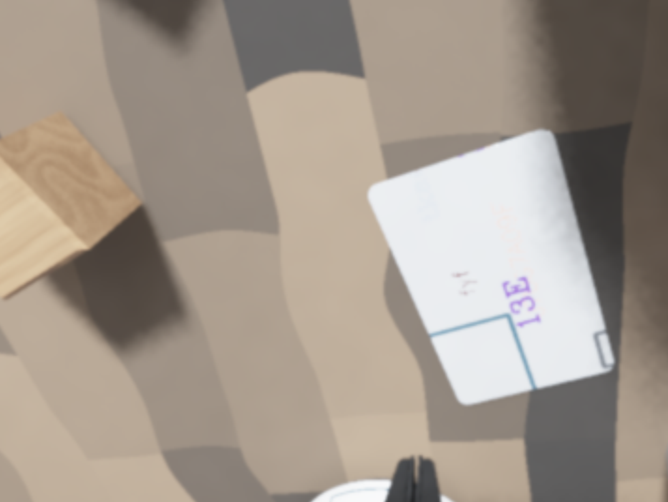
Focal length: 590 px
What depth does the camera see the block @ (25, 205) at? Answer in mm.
Around 157 millimetres.

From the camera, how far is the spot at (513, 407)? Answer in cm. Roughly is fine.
About 20 centimetres from the camera.

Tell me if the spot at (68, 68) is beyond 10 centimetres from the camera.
yes

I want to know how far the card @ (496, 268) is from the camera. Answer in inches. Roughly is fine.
About 7 inches from the camera.

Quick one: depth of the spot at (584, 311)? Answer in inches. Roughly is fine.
Looks like 7 inches.

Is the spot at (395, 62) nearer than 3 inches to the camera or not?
no

